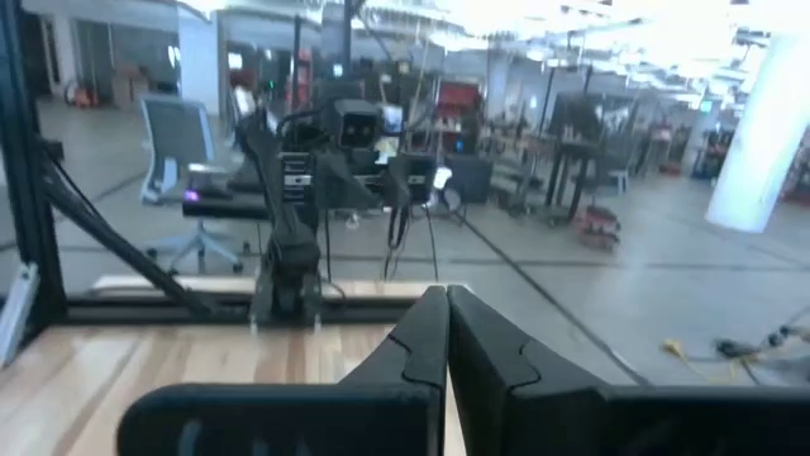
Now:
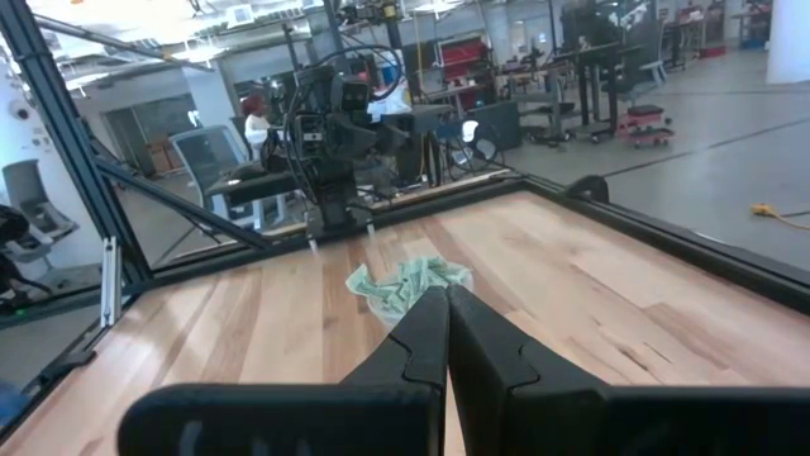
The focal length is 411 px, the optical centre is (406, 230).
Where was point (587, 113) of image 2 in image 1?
[552, 195]
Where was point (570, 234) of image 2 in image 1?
hidden
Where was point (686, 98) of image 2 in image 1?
[639, 211]
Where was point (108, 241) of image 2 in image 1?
[26, 267]
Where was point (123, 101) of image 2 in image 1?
[101, 16]
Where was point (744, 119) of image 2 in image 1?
[679, 249]
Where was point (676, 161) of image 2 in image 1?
[614, 270]
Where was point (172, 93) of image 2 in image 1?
[159, 26]
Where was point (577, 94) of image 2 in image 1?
[548, 175]
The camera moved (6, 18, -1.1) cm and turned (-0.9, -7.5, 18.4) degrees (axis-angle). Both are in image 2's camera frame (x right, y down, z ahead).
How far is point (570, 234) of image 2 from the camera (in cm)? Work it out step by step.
Same point in image 1: hidden, so can't triangulate
Estimated depth ≈ 55.7 cm
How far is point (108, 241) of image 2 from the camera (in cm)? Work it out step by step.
Same point in image 1: (26, 267)
Lens distortion: small
Corrected for the turn = (26, 267) rotated by (0.9, 7.5, -18.4) degrees = (142, 355)
Parallax in y = 355 − 241 = 114 px
Pixels from centre = 355 − 230 = 125 px
Depth = (focal length × move down − pixels from centre × move ahead) ÷ parallax = (411 × 18 − 125 × (-1.1)) ÷ 114 = (7398 − (-137.5)) ÷ 114 = 7535.5 ÷ 114 = 66.1 cm
